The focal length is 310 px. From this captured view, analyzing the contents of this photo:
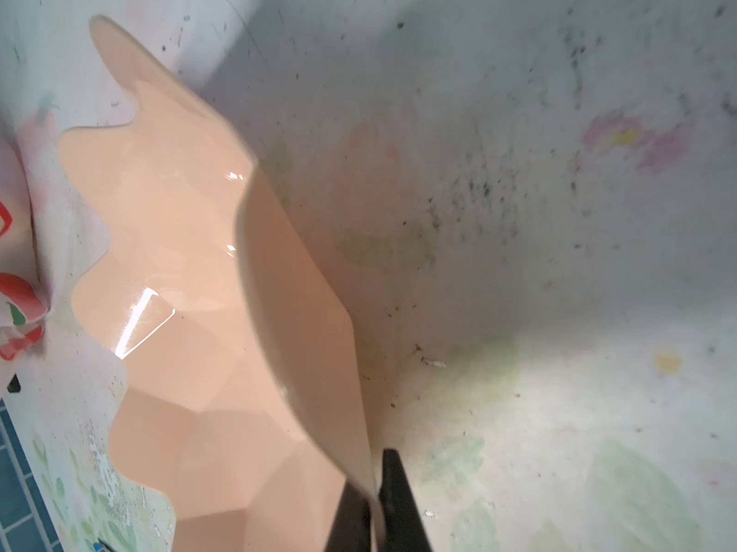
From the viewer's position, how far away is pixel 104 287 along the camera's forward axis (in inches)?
7.38

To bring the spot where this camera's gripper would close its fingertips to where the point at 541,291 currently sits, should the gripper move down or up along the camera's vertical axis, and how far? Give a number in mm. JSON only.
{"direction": "up", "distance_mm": 48}

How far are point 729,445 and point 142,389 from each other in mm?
276

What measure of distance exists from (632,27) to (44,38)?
0.403 meters

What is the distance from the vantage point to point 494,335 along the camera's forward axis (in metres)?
0.128

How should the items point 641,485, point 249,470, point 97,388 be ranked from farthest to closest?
point 97,388, point 249,470, point 641,485

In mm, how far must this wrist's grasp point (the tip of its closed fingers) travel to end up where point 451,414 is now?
63

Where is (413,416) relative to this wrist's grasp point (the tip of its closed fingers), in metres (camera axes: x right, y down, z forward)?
(0.022, 0.011, 0.059)

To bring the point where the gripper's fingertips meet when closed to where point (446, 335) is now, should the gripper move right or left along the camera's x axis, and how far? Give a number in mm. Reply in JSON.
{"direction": "right", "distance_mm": 34}

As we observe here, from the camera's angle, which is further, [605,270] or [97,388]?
[97,388]

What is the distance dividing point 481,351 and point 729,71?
0.109 meters

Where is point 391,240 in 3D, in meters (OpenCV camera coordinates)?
(0.011, -0.015, 0.144)

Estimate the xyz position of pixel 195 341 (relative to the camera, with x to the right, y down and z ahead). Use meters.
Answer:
(-0.110, 0.039, 0.198)

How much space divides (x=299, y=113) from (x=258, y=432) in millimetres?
173

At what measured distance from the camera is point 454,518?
0.149 meters

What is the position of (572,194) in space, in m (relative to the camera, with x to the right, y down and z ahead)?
(0.072, -0.027, 0.109)

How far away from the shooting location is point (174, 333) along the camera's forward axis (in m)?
0.196

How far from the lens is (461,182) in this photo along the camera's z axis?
0.414 feet

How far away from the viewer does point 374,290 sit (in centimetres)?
15.1

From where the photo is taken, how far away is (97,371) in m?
0.328

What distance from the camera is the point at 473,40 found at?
0.118 m

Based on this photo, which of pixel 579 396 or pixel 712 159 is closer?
pixel 712 159

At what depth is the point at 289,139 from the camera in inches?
6.43

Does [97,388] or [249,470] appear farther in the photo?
[97,388]

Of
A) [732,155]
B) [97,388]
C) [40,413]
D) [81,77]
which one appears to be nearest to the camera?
[732,155]

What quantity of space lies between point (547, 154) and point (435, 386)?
100mm

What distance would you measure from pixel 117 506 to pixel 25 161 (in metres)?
0.375
